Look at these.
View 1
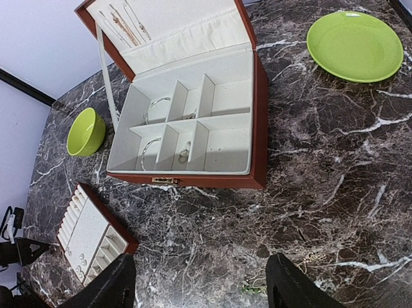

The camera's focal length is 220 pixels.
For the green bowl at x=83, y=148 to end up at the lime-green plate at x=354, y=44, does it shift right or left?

right

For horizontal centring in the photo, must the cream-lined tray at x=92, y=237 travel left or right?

right

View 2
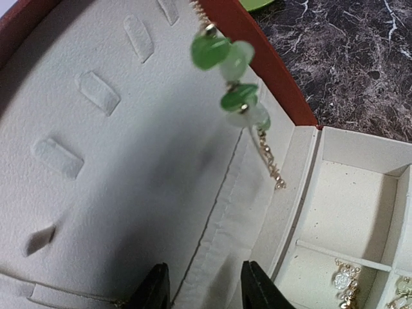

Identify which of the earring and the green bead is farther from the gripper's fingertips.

earring

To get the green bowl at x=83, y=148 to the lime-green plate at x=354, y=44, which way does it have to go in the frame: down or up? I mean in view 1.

up

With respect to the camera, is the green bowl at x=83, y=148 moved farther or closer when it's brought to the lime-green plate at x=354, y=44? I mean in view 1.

closer

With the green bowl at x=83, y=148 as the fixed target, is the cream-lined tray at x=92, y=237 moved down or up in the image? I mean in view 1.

up

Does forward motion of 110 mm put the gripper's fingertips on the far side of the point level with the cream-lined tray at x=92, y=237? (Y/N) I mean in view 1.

N.

